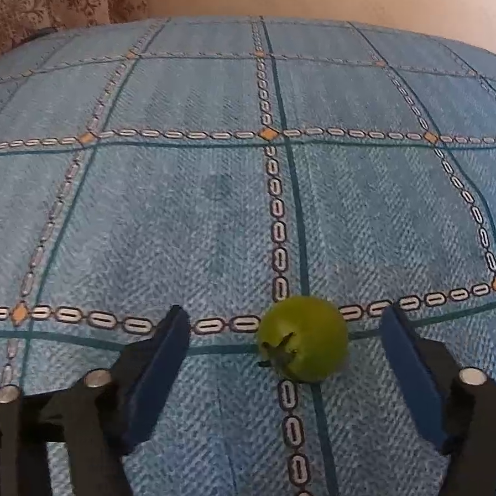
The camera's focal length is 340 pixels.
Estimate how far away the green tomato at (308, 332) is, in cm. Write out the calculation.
True size ≈ 3.2 cm
Endpoints: (275, 369), (334, 305)
Size in pixels = √((334 - 275)² + (369 - 305)²) = 87 px
Distance = focal length × true size / size in pixels = 340 × 3.2 / 87 = 12.5 cm
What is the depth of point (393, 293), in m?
0.157
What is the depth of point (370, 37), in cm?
38.3
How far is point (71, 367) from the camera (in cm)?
11.2
